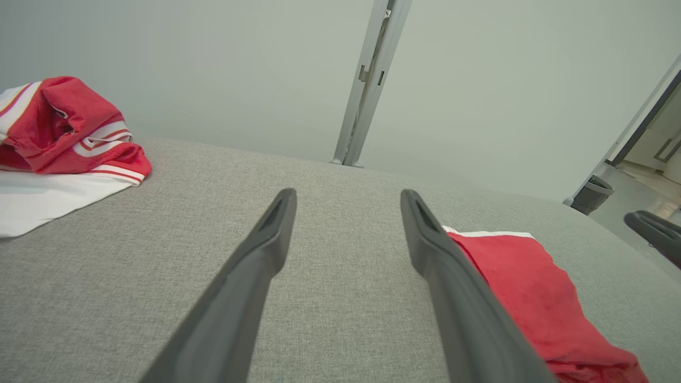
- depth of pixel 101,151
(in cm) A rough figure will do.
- 27 cm
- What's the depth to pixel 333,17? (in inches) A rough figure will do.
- 22 in
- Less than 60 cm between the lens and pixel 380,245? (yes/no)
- yes
